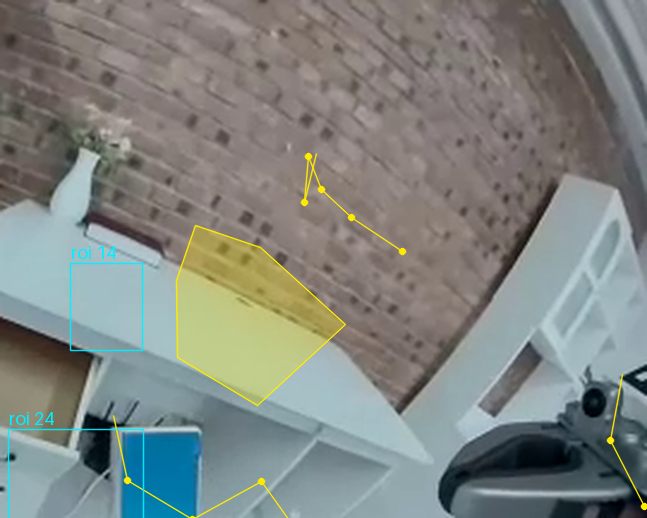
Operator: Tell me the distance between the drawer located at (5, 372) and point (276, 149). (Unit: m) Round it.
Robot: 1.0 m.
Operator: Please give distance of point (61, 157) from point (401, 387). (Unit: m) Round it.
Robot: 1.8 m.
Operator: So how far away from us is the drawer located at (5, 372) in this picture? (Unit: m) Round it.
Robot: 0.5 m.
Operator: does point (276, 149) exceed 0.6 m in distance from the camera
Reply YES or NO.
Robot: YES.
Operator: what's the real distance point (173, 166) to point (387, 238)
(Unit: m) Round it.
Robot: 0.8 m.
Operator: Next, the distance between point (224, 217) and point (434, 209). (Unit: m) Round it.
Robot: 0.9 m.
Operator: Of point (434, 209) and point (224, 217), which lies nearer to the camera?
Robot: Point (224, 217).
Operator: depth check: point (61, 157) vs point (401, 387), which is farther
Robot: Point (401, 387).
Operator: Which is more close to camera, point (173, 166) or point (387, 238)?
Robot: Point (173, 166).
